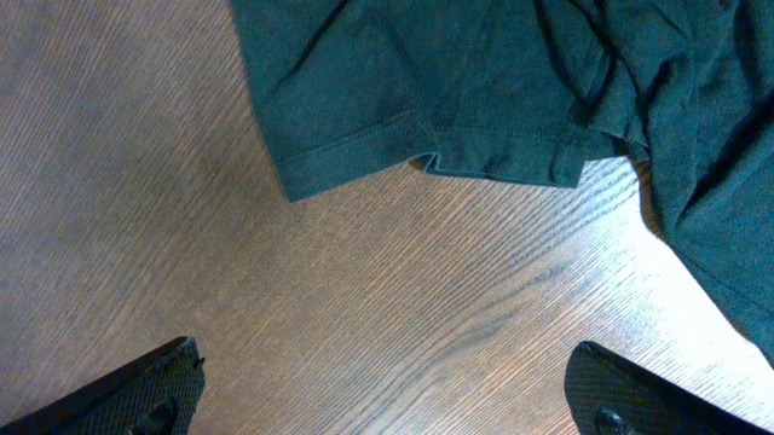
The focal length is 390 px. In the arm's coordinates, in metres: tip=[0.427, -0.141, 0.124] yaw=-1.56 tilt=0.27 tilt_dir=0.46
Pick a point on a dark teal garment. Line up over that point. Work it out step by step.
Dark teal garment: at (509, 90)
Going straight down, the gripper lands at: (411, 235)
Offset right in the image ≈ 0.048 m
Offset up in the image ≈ 0.078 m
Image right, in the arm's axes = (cos(yaw), sin(yaw)) = (cos(-1.56), sin(-1.56)) = (0.011, -1.000)
Image up, in the arm's axes = (-sin(yaw), cos(yaw)) = (1.000, 0.011)
Move = offset right × image right + offset up × image up = 0.048 × (0.011, -1.000) + 0.078 × (1.000, 0.011) = (0.079, -0.047) m
New position = tip + move = (0.427, -0.141) + (0.079, -0.047) = (0.506, -0.188) m
Length of the move = √(0.079² + (-0.047)²) = 0.092 m
Lined up before moving (within 0.02 m)? 0.092 ≥ 0.02, so no
